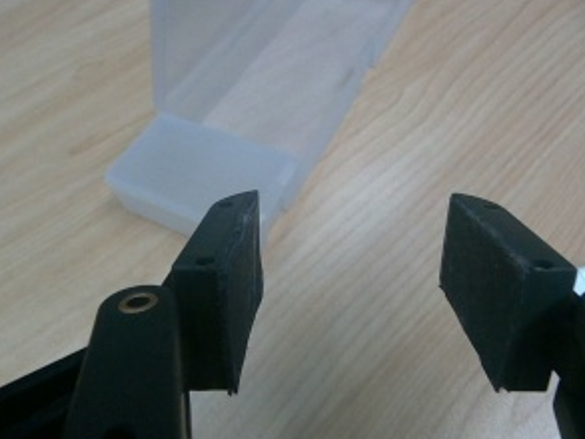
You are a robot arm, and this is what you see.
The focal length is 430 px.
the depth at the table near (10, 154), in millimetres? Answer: The camera is 230 mm from the table near (10, 154).
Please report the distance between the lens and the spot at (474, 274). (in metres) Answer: Around 0.090 m.
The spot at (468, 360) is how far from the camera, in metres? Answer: About 0.153 m.
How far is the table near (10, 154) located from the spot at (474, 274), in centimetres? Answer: ~23.6 cm
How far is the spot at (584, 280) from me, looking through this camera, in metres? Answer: Maybe 0.142 m.
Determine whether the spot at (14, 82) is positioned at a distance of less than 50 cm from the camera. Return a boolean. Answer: True
